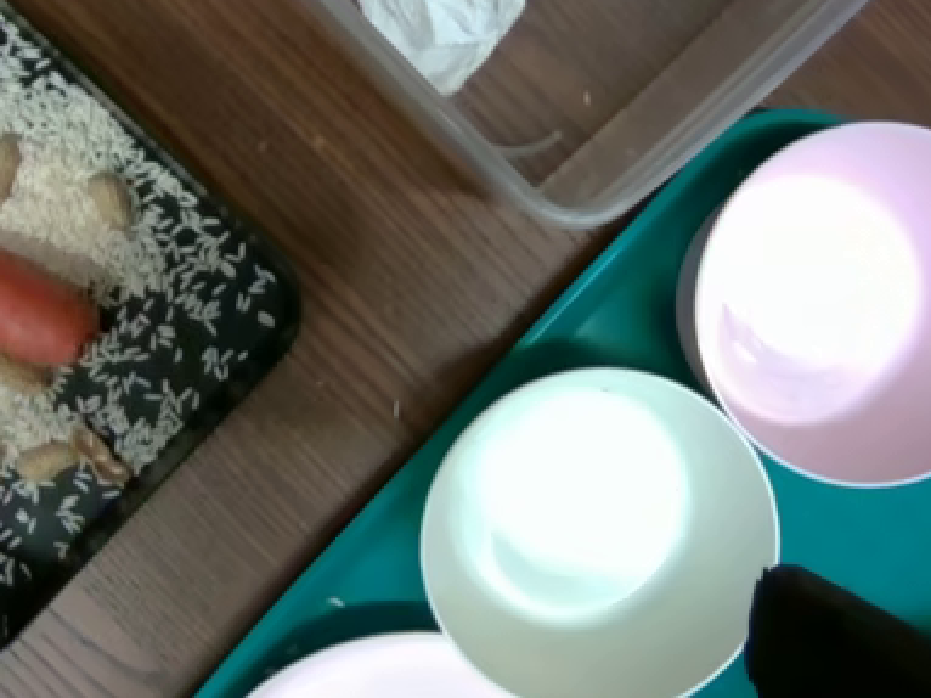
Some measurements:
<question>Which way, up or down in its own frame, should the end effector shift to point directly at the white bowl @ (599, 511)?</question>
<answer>For pointing at the white bowl @ (599, 511), the required vertical shift in gripper coordinates is down.</answer>
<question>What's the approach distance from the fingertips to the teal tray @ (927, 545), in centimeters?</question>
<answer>16.6cm.</answer>
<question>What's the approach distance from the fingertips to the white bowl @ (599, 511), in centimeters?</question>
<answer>16.3cm.</answer>
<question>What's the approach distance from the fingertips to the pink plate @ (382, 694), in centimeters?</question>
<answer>13.9cm.</answer>
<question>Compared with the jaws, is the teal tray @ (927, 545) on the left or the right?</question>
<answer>Confirmed: right.</answer>
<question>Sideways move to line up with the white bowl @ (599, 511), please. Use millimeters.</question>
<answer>Roughly 84mm to the right for the white bowl @ (599, 511).</answer>
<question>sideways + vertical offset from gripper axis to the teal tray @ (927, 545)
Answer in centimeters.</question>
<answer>The sideways and vertical offset from the gripper's axis to the teal tray @ (927, 545) is 21.7cm to the right and 14.5cm down.</answer>
